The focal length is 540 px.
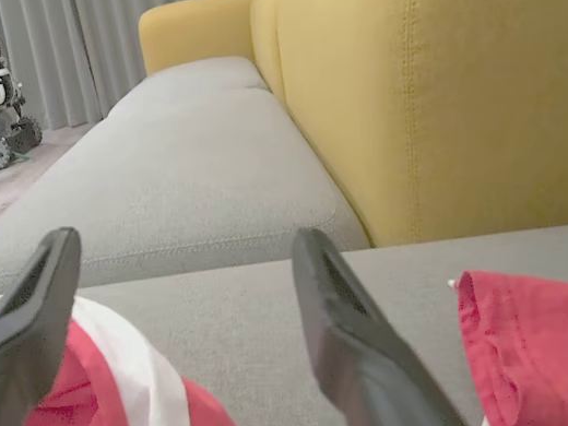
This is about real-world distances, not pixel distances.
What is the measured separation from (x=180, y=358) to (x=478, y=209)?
1.283ft

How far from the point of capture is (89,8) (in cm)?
345.4

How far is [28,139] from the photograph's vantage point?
3030 mm

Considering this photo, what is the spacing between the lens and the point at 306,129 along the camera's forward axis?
117.7 centimetres

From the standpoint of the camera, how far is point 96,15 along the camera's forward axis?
347.7 cm

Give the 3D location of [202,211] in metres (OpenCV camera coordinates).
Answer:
(-0.106, -0.002, 0.698)

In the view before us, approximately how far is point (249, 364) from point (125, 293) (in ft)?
0.559

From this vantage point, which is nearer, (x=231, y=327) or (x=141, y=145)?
(x=231, y=327)

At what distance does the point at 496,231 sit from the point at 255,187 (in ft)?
0.963

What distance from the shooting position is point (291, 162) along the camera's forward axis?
858mm

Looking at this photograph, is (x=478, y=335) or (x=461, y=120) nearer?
(x=478, y=335)

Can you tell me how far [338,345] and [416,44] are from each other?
0.525m

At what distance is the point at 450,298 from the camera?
396 mm

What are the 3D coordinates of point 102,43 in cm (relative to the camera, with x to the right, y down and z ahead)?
(-124.4, -117.8, 354.1)

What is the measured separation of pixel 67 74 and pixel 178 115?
268.4 centimetres

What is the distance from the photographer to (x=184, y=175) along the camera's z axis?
80.1 cm

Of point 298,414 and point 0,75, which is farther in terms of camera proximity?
point 0,75

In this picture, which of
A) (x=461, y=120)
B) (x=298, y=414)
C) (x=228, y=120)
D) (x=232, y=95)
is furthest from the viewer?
(x=232, y=95)

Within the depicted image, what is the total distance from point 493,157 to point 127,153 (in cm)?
64.3

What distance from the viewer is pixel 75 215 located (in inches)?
28.53

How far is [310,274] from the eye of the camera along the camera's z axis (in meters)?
0.100

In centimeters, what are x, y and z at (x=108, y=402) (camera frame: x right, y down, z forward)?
(-6.5, 7.2, 19.6)

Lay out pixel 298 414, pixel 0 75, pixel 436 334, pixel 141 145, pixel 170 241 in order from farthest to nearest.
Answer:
pixel 0 75 > pixel 141 145 > pixel 170 241 > pixel 436 334 > pixel 298 414
